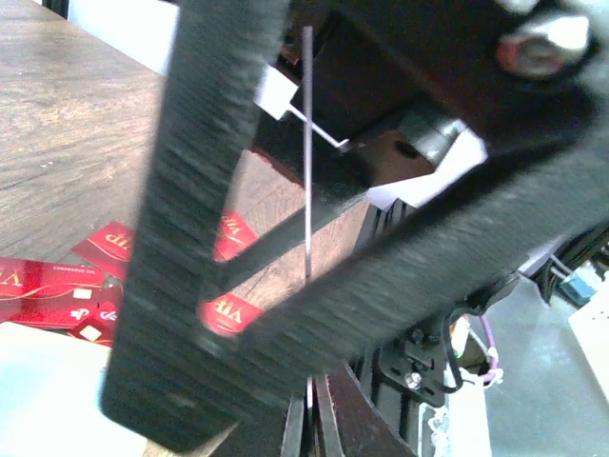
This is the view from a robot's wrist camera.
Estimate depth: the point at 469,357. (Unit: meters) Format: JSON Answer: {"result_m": 0.414}
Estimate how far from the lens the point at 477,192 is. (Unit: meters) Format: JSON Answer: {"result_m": 0.043}
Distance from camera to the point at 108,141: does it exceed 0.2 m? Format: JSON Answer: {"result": true}
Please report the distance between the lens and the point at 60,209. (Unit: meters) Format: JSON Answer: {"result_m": 0.319}
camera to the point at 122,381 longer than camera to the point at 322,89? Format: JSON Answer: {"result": false}
